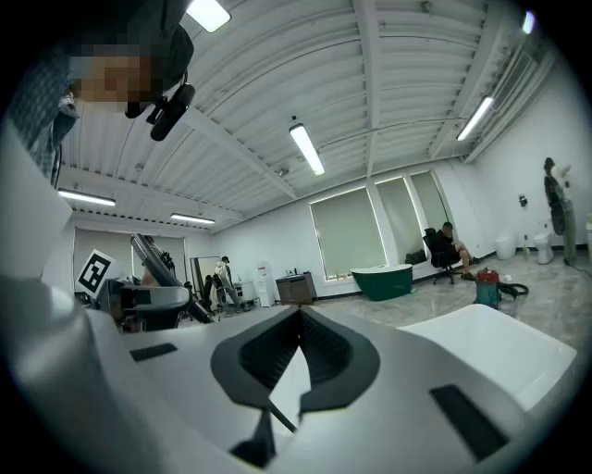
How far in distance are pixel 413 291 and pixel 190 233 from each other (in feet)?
20.55

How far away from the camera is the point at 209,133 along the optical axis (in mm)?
1273

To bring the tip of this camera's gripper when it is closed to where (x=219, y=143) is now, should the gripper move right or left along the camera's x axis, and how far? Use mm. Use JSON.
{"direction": "left", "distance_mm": 1010}

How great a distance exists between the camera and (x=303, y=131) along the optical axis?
1.48m

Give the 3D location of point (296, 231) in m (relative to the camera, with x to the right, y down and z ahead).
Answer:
(-0.042, -0.118, 3.673)

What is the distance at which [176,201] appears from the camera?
2356mm

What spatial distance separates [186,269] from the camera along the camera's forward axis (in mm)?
3570

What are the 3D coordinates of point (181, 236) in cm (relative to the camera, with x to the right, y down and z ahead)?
(-377.5, 0.6, 374.0)

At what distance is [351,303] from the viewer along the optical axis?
258.8 centimetres

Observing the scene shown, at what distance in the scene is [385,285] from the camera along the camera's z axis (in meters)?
2.25

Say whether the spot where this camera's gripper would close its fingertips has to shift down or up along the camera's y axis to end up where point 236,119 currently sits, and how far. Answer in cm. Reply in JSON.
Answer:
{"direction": "up", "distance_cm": 152.4}

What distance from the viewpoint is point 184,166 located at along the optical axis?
5.851ft

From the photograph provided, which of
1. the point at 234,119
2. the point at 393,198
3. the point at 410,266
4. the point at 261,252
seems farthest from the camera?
the point at 261,252

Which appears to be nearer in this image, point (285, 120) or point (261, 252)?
point (285, 120)

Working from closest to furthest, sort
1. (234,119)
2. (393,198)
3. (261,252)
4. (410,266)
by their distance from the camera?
1. (234,119)
2. (410,266)
3. (393,198)
4. (261,252)

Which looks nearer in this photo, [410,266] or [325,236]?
[410,266]

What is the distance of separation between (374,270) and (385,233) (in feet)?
3.20

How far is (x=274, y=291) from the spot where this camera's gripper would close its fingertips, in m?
3.98

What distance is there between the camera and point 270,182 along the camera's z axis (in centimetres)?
293.2

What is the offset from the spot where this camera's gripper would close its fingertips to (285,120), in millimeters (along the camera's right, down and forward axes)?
(-165, -1615, 1450)

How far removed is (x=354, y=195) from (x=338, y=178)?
24.35 inches

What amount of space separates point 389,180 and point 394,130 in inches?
54.79

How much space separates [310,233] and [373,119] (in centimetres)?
271.1

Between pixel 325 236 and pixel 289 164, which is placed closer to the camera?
pixel 289 164

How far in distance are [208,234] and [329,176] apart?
4525 mm

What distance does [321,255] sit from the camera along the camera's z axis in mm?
3445

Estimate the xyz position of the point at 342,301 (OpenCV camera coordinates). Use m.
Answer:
(0.985, 1.435, 2.826)
